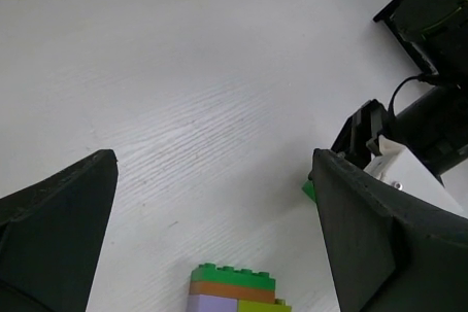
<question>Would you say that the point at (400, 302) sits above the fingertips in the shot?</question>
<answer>no</answer>
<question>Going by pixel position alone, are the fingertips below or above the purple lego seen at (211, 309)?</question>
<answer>above</answer>
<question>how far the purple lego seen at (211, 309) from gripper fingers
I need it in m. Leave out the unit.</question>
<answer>0.205</answer>
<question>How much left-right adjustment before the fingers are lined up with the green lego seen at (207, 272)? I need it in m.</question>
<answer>0.010 left</answer>
